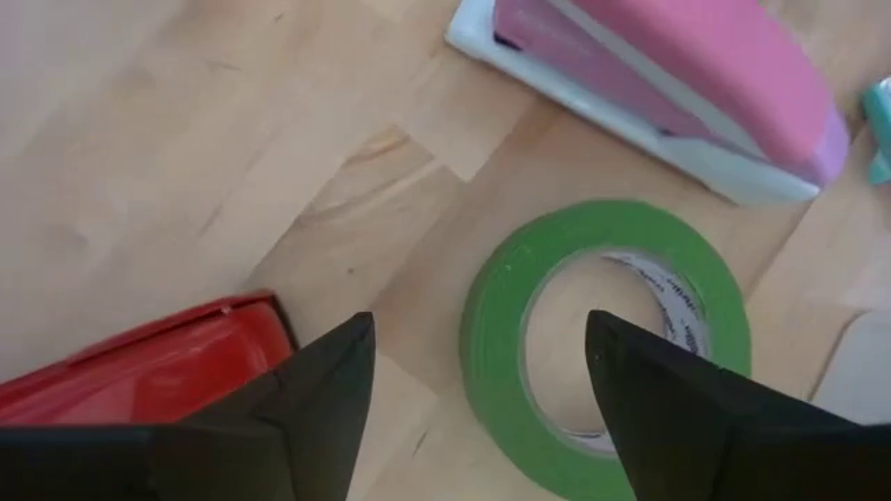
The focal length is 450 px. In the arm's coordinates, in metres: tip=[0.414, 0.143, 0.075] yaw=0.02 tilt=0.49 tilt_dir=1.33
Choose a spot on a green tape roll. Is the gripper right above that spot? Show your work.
Green tape roll: pixel (617, 227)
Going straight down, the gripper lands at: (440, 318)
Gap right in the picture ~ 0.068 m
Gap up in the picture ~ 0.037 m
Picture right, in the arm's axes = (cos(yaw), sin(yaw)) = (cos(0.02), sin(0.02)) = (1.000, 0.020)
Picture up, in the arm's axes = (-sin(yaw), cos(yaw)) = (-0.020, 1.000)
Move = gap right * picture right + gap up * picture up = 0.068 * (1.000, 0.020) + 0.037 * (-0.020, 1.000) = (0.067, 0.038) m
Goal = tip + move = (0.414, 0.143) + (0.067, 0.038) = (0.481, 0.181) m
Length of the move = sqrt(0.067**2 + 0.038**2) = 0.077 m
Lined up (within 0.02 m)? 0.077 >= 0.02, so no
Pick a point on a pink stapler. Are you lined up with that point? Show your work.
Pink stapler: pixel (688, 74)
Going straight down, the gripper lands at: (440, 318)
Gap right in the picture ~ 0.077 m
Gap up in the picture ~ 0.083 m
Picture right, in the arm's axes = (cos(yaw), sin(yaw)) = (cos(0.02), sin(0.02)) = (1.000, 0.020)
Picture up, in the arm's axes = (-sin(yaw), cos(yaw)) = (-0.020, 1.000)
Move = gap right * picture right + gap up * picture up = 0.077 * (1.000, 0.020) + 0.083 * (-0.020, 1.000) = (0.075, 0.085) m
Goal = tip + move = (0.414, 0.143) + (0.075, 0.085) = (0.489, 0.228) m
Length of the move = sqrt(0.075**2 + 0.085**2) = 0.113 m
Lined up (within 0.02 m)? 0.113 >= 0.02, so no
